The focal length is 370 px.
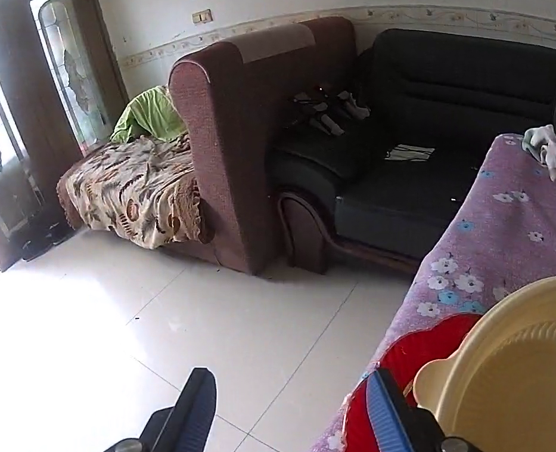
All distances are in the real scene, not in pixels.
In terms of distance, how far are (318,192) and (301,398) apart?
2.295 feet

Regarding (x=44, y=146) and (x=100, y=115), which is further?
(x=100, y=115)

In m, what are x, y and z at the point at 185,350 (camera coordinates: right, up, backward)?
(-0.356, -0.464, -1.305)

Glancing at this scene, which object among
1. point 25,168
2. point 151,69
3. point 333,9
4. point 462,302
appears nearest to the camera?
point 462,302

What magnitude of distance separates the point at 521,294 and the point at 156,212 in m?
1.589

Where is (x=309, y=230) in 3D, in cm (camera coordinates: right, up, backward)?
(12.2, -1.7, -141.7)

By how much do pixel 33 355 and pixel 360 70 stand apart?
6.702 ft

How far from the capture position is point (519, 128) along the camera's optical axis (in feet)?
3.797

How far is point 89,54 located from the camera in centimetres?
253.0

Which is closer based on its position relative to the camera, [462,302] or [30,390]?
[462,302]

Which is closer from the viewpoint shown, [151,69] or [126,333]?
[126,333]

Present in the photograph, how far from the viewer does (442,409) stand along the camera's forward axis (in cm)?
12.8

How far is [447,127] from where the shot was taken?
1.336 metres

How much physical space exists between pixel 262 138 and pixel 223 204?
284 mm

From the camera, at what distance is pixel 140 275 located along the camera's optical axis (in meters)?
1.745

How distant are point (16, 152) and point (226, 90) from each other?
2.146m

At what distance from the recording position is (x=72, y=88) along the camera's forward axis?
2.501 meters

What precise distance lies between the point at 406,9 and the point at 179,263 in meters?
1.665

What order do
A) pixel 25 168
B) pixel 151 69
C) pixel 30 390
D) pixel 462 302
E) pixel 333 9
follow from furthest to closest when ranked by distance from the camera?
pixel 151 69
pixel 25 168
pixel 333 9
pixel 30 390
pixel 462 302

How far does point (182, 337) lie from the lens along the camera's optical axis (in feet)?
4.469

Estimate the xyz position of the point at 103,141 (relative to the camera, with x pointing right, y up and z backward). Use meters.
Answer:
(-1.415, 0.734, -2.715)

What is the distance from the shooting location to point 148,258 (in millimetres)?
1844

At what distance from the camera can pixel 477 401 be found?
0.466ft
